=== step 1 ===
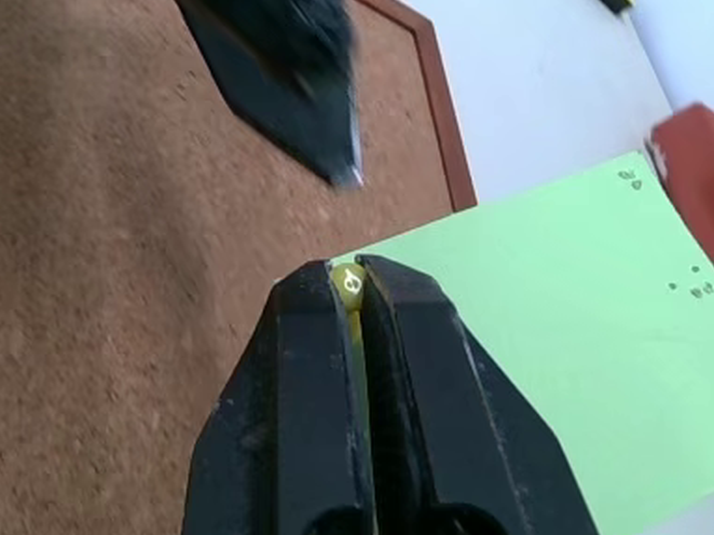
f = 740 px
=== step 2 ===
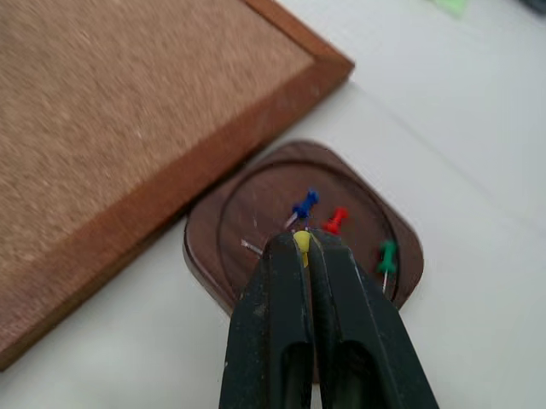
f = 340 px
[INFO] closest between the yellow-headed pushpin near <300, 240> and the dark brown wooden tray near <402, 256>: the yellow-headed pushpin
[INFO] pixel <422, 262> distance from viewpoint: 158 mm
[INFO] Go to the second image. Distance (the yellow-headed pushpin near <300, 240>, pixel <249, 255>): 48 mm
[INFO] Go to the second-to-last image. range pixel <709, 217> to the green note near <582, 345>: 508 mm
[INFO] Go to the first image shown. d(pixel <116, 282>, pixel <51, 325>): 24 mm
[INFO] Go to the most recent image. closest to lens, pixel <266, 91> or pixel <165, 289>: pixel <165, 289>
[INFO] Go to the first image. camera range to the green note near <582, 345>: 126 mm
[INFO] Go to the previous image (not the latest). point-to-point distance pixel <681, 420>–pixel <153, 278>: 138 mm
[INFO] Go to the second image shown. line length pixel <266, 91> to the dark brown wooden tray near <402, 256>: 108 mm
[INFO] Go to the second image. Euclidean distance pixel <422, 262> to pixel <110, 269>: 135 mm
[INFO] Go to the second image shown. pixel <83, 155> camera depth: 134 mm
